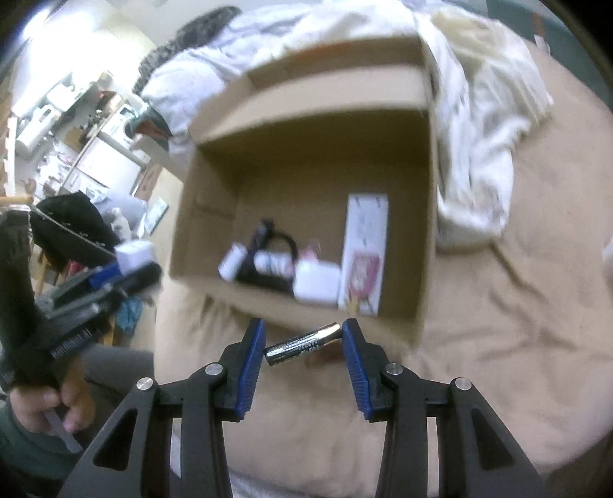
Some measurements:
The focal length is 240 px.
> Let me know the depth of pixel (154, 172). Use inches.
77.2 in.
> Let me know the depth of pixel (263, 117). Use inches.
7.8 in.
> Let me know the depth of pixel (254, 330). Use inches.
4.0 in.
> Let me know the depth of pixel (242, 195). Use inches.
13.2 in.
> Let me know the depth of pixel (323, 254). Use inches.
10.7 in.
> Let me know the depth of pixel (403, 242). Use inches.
8.9 in.
